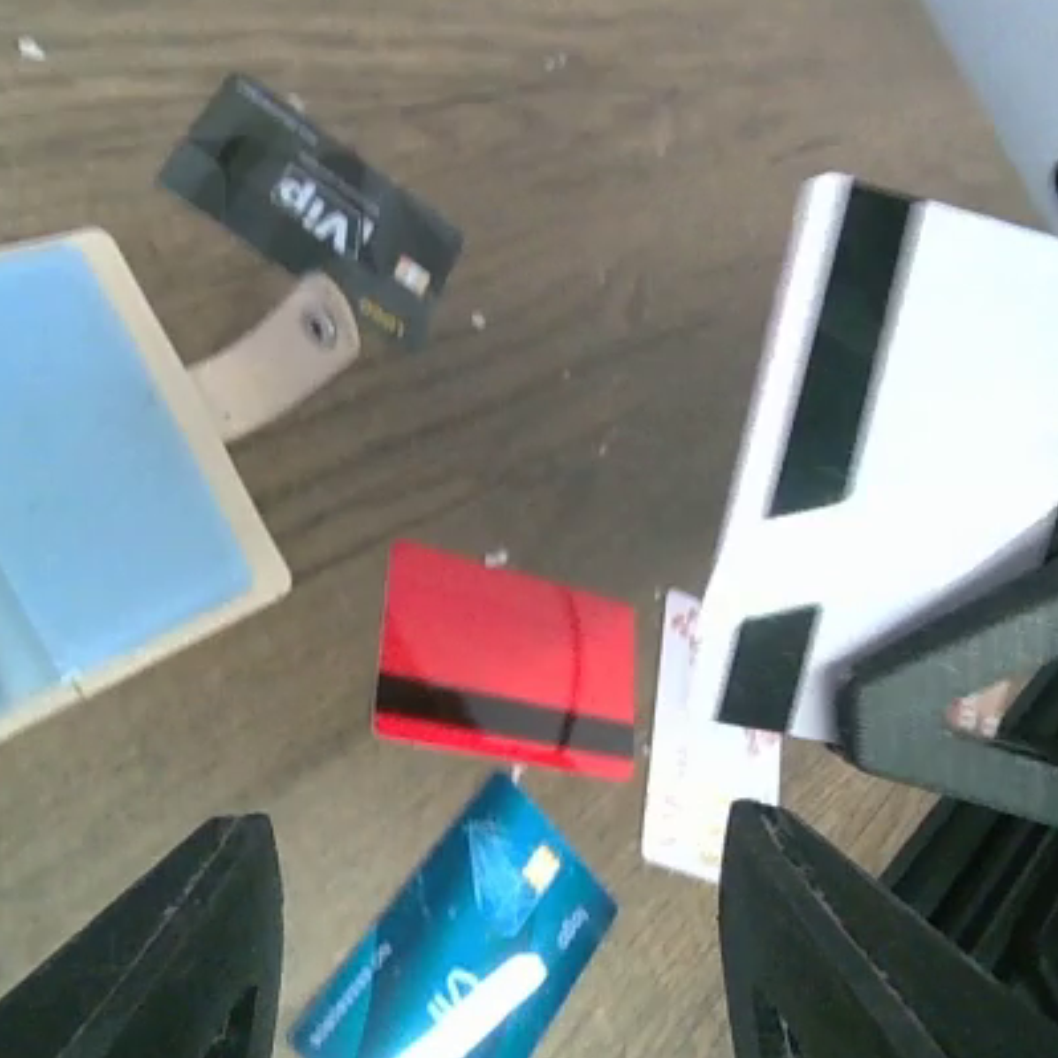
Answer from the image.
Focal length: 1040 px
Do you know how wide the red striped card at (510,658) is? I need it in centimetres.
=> I'd estimate 5.5 centimetres.
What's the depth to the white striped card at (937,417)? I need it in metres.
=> It's 0.146 metres away.
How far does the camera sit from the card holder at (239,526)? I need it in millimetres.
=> 261 millimetres, roughly.
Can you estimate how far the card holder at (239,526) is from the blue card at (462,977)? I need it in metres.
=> Best guess: 0.124 metres.
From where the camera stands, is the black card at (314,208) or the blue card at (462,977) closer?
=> The blue card.
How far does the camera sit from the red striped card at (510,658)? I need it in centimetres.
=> Estimated at 29.4 centimetres.
